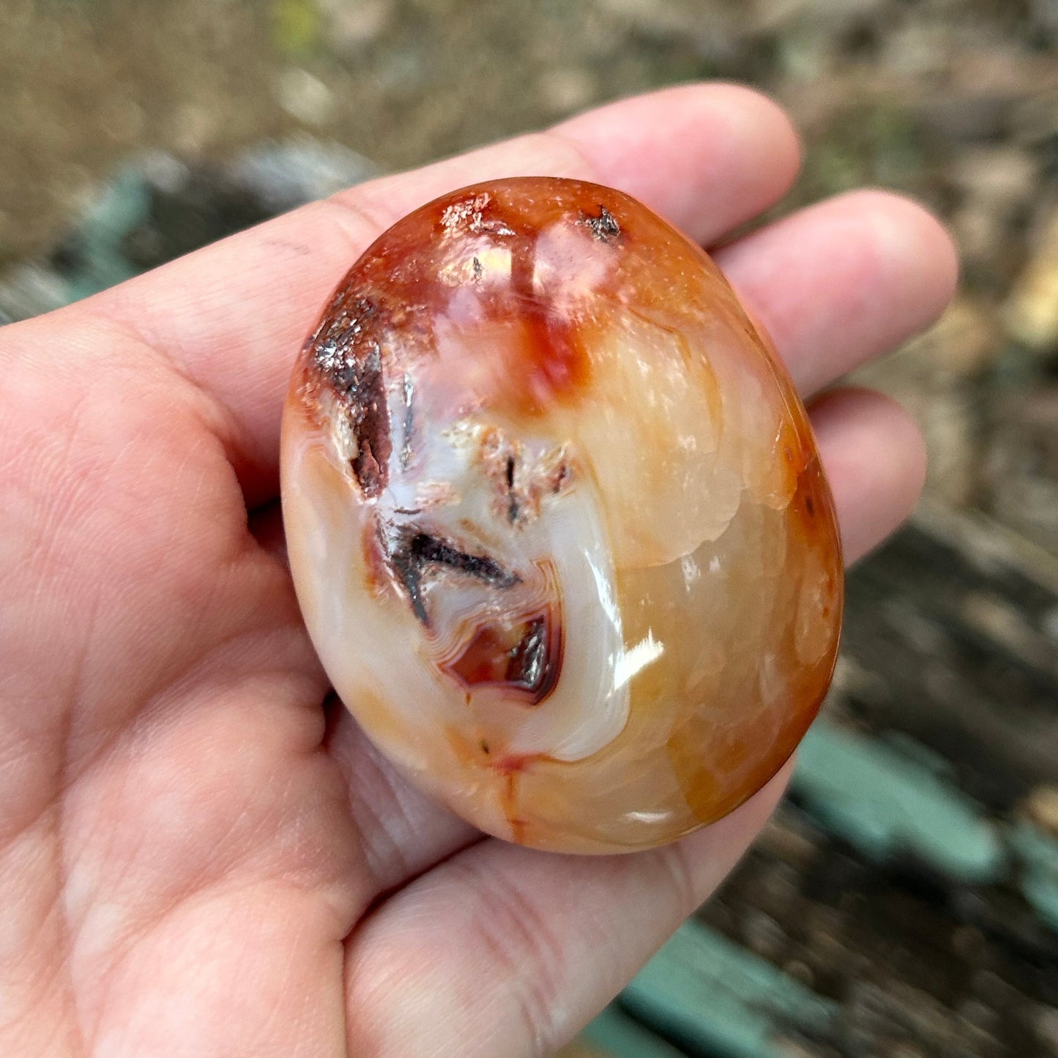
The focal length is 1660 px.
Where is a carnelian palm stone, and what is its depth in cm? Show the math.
Position in the image: (558, 516)
Endpoints: (457, 194), (663, 839)
Apparent size = sqrt((663 - 457)**2 + (839 - 194)**2) = 677 px
Physical size ~ 6.3 cm
Depth = focal length * physical size / apparent size = 1660 * 6.3 / 677 = 15.4 cm
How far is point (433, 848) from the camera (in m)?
0.181
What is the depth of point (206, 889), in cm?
16.4
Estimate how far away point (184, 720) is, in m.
0.170
